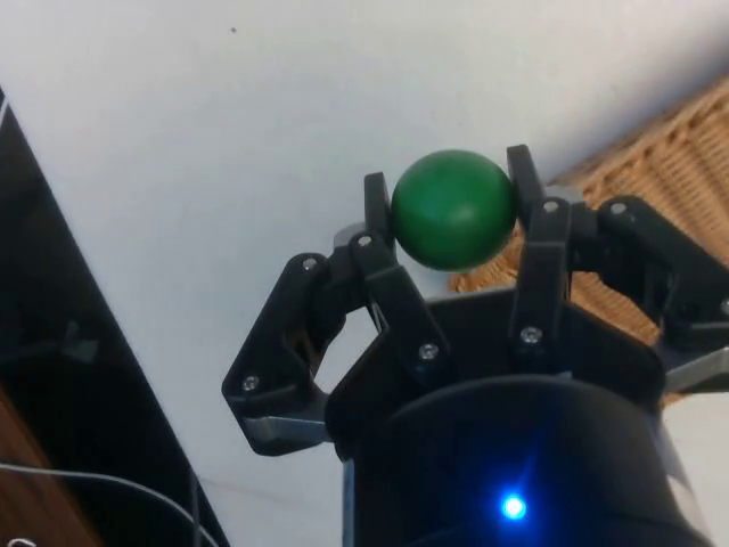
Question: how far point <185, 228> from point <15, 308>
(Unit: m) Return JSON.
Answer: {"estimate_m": 1.216}

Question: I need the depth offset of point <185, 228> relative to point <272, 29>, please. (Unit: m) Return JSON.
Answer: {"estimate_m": 0.099}

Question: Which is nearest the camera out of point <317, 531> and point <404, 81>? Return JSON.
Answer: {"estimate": "point <404, 81>"}

